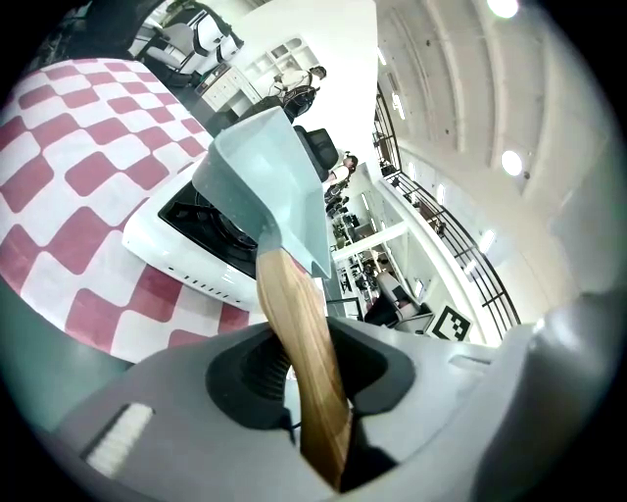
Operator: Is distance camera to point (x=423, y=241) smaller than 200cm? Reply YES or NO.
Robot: NO.
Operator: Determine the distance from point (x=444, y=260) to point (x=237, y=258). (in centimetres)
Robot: 424cm.
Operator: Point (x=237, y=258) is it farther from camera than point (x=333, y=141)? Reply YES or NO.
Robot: NO.
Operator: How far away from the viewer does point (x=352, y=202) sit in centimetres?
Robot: 705cm.
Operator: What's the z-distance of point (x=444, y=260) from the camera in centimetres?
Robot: 282cm.
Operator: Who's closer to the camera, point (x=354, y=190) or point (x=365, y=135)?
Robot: Point (x=365, y=135).
